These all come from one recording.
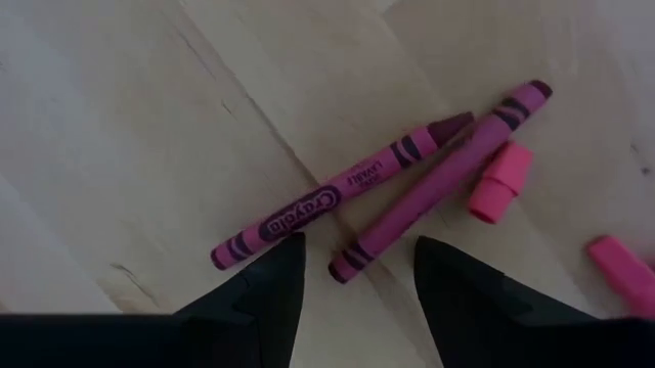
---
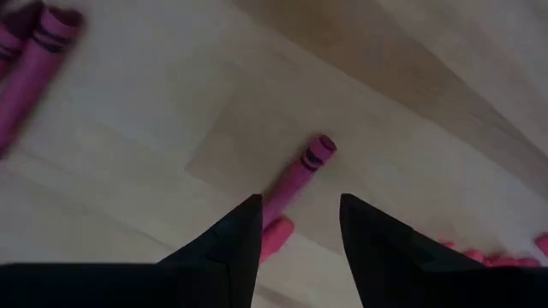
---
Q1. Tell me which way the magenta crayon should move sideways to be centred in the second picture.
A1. right

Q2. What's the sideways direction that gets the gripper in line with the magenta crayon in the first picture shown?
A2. right

